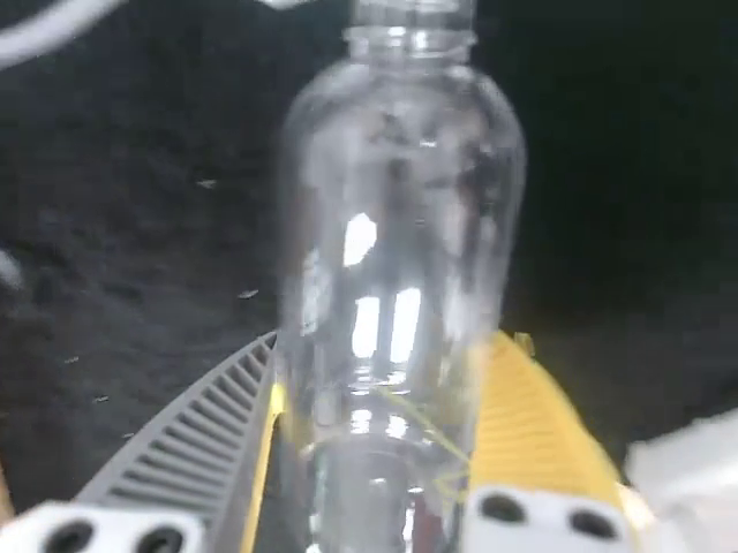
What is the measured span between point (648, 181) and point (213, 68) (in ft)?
0.345

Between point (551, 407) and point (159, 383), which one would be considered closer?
point (551, 407)

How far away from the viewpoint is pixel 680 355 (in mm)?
133

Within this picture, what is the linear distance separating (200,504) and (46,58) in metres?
0.117

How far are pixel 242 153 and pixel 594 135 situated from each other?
8.3cm

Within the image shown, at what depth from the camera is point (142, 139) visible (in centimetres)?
13.5

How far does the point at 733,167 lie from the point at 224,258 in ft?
0.405

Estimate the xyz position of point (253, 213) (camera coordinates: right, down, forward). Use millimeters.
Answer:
(-27, -15, 136)

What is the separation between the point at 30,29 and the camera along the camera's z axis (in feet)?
0.431

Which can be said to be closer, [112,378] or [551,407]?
[551,407]

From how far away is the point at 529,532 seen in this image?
7.1 cm

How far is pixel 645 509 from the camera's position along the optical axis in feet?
0.465

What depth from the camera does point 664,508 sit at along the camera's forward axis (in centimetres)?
14.0

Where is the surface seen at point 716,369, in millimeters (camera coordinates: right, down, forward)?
(91, 25, 133)

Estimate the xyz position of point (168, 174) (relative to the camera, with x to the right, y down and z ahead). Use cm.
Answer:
(-4.9, -2.5, 13.7)

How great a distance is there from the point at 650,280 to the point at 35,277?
16.6 centimetres

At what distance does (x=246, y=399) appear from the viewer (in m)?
0.104

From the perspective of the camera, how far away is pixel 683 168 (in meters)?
0.118

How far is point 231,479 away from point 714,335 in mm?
119

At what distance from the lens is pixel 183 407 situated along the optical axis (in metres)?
0.098
